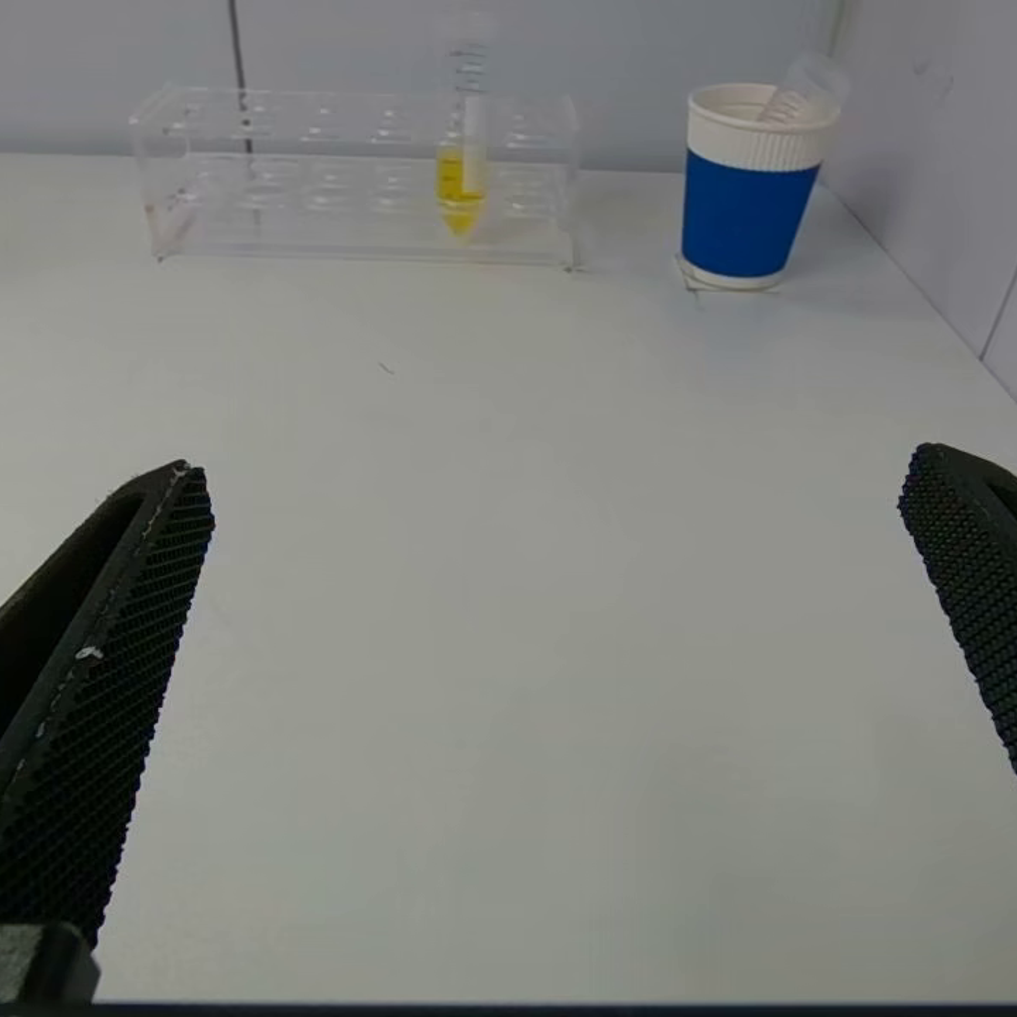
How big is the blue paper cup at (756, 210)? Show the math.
Actual size ~ 11.1 cm
Edges: (752, 288), (765, 85)
Size in the image = sqrt((765 - 752)**2 + (288 - 85)**2) = 203 px
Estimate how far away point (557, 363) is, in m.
0.434
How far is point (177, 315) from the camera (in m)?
0.459
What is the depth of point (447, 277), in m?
0.507
